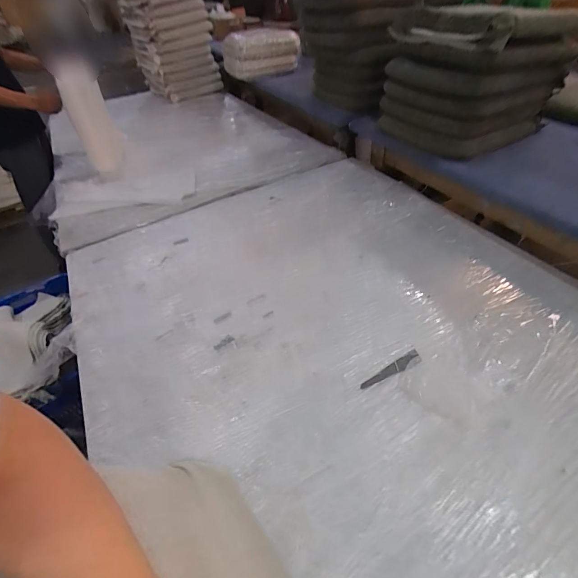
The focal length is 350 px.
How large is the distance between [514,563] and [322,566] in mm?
281

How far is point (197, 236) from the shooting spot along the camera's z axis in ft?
3.92

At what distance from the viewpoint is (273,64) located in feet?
6.67

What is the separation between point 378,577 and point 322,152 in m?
1.47

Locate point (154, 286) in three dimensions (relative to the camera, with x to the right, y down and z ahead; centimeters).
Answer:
(-40.1, -1.0, 104.1)

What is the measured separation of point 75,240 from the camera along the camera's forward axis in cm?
133.0

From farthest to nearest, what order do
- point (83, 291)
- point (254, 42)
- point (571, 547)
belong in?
1. point (254, 42)
2. point (83, 291)
3. point (571, 547)

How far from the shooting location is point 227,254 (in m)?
1.10

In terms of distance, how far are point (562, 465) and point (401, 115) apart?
3.585ft

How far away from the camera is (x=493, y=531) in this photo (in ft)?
1.78

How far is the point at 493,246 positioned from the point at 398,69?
2.279ft

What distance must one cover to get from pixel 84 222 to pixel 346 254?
101.9 centimetres

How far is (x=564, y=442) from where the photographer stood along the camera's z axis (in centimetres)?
62.4

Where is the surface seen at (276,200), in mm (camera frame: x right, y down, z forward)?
(-47, -340, 1313)

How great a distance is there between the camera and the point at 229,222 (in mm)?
1232

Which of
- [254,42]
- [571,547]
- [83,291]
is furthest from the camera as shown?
[254,42]

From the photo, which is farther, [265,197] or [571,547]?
[265,197]

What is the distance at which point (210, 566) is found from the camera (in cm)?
50.8

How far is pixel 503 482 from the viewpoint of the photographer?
58.8cm

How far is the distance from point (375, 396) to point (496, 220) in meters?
0.73

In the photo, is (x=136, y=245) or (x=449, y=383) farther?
(x=136, y=245)

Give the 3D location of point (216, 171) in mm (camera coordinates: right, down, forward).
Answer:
(-317, -518, 1504)
